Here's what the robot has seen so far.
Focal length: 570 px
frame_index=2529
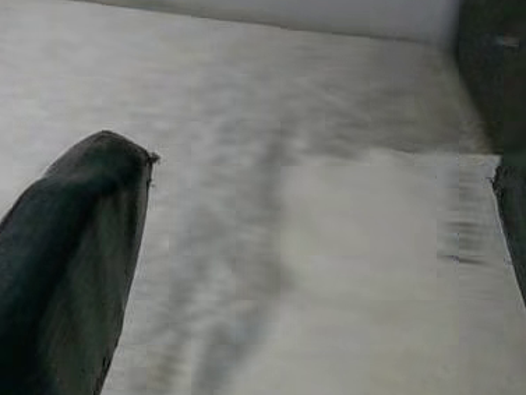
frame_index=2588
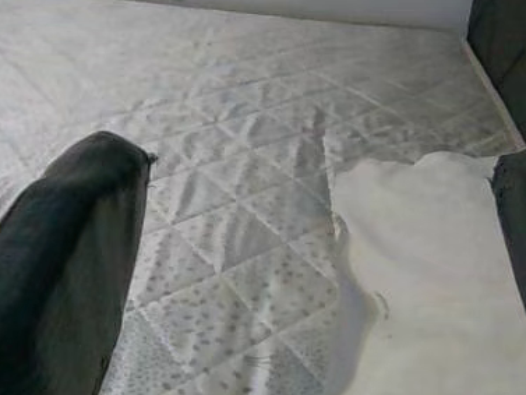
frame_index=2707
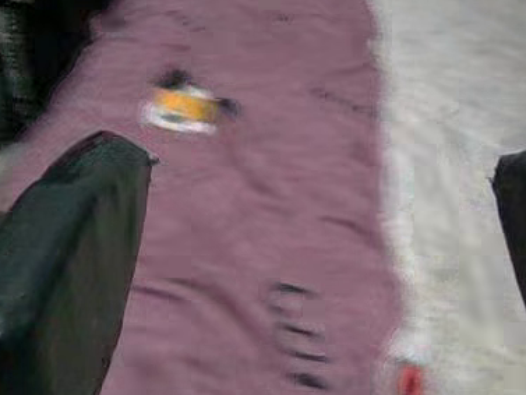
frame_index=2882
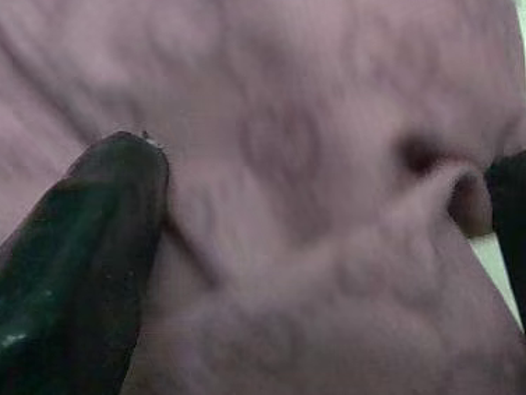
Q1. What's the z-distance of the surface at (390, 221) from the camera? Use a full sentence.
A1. The surface at (390, 221) appears at a camera distance of 8.2 cm.

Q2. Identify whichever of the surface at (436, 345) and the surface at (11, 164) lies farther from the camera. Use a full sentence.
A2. Out of the surface at (436, 345) and the surface at (11, 164), the one further from the camera is the surface at (11, 164).

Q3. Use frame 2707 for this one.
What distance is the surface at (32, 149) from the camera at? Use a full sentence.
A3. The surface at (32, 149) is at a depth of 69.7 cm.

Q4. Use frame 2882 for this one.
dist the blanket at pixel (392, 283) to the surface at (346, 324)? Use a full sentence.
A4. The blanket at pixel (392, 283) and the surface at (346, 324) are 0.9 cm apart.

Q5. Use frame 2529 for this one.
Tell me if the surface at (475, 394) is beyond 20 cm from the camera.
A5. yes

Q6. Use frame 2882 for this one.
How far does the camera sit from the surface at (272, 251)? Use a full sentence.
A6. The estimated depth of the surface at (272, 251) from the camera is 8.9 cm.

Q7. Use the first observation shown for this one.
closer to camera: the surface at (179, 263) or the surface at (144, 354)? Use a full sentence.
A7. From the camera's viewpoint, the closer of the surface at (179, 263) and the surface at (144, 354) is the surface at (144, 354).

